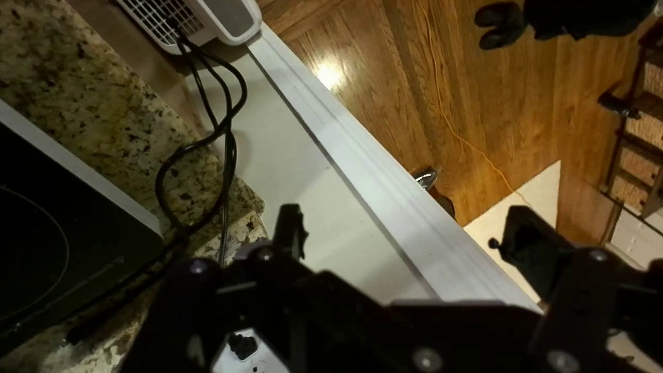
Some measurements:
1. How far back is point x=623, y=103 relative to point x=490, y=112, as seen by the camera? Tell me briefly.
Roughly 36.7 cm.
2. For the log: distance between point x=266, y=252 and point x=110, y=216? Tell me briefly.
About 34.4 cm, straight-line.
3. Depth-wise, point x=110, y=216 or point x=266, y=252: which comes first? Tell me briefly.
Looks like point x=266, y=252.
